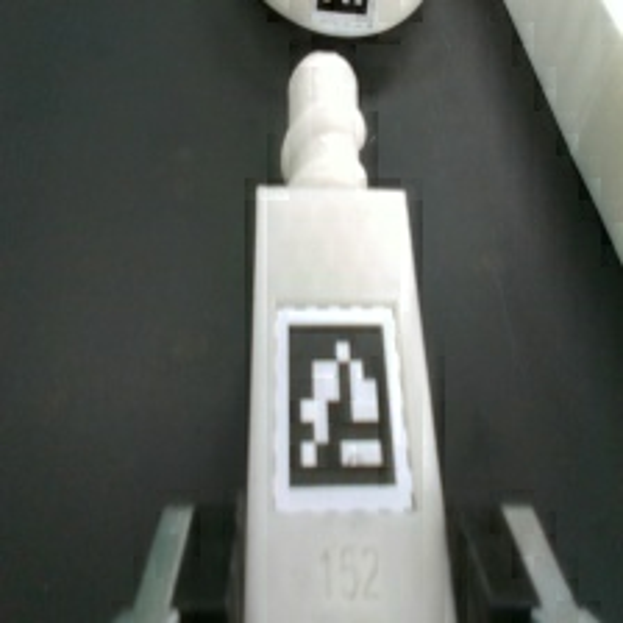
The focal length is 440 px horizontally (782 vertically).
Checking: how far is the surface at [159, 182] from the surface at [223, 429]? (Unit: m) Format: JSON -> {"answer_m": 0.058}
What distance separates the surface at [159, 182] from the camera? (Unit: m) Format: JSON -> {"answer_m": 0.149}
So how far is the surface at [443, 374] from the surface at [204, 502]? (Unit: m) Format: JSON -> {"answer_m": 0.072}
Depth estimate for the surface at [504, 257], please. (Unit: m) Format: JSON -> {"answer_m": 0.149}
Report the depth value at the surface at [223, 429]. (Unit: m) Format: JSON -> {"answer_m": 0.121}
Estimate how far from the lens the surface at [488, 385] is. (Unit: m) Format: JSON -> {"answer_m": 0.132}
